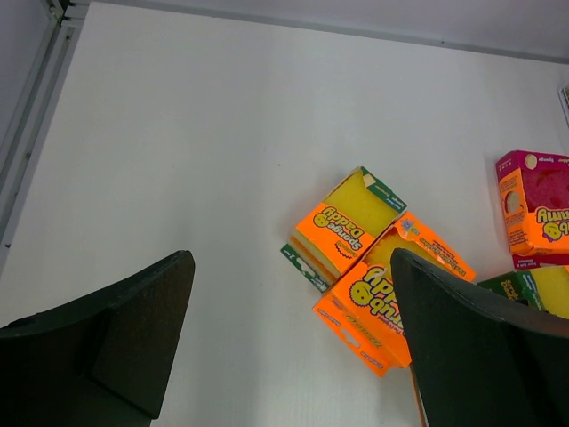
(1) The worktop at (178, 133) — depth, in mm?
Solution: Roughly 444 mm from the viewpoint.
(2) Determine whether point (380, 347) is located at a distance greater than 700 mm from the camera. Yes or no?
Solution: no
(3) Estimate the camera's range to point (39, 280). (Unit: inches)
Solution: Close to 14.2 in.
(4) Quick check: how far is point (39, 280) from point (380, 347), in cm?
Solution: That's roughly 36.0 cm.
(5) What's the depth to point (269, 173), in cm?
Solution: About 44.0 cm.
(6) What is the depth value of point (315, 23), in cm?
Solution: The depth is 55.4 cm.
